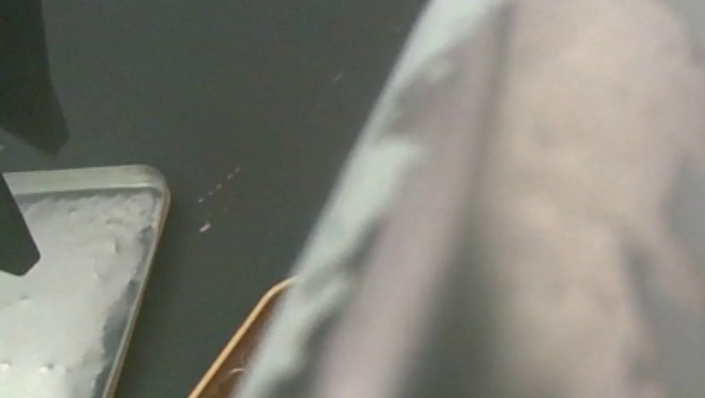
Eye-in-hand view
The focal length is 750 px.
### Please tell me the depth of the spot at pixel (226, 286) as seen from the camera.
about 395 millimeters

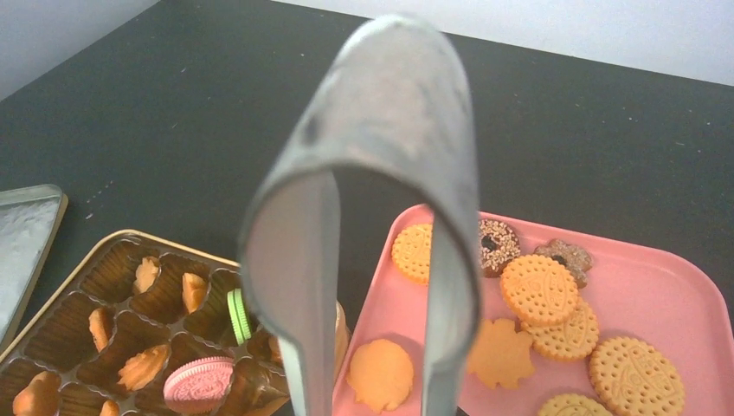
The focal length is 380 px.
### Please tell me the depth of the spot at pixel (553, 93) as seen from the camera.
about 387 millimeters

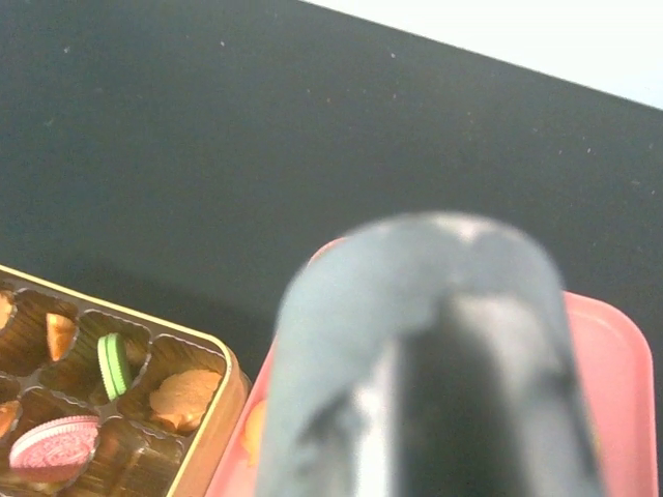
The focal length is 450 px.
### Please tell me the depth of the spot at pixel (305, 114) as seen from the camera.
about 399 millimeters

